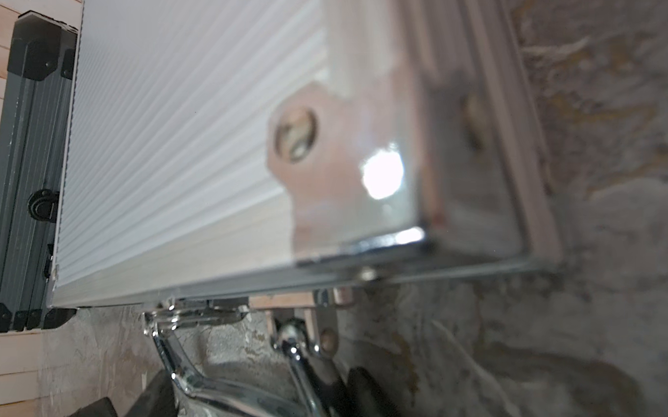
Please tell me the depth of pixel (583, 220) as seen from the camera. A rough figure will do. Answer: 3 inches
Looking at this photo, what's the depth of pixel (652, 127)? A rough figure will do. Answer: 3 inches
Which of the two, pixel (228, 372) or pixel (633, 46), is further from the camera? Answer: pixel (228, 372)
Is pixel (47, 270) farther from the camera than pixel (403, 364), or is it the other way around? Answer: pixel (47, 270)
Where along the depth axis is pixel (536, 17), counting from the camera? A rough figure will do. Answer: 3 inches
